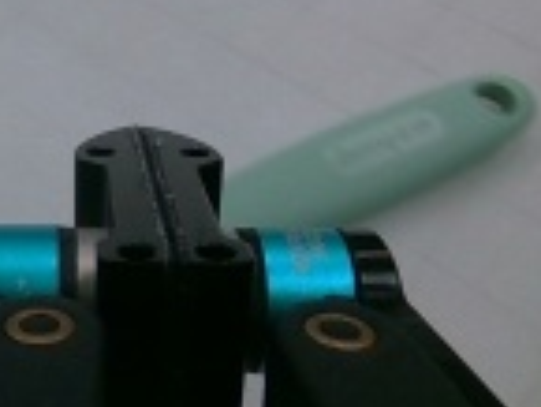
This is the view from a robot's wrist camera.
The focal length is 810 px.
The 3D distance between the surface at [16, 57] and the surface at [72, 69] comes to 12 mm.
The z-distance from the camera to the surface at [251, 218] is 144 mm.
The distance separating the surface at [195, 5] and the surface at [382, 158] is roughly 55 mm.
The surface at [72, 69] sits 163 mm from the camera.
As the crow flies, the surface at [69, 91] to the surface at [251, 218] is 47 mm.
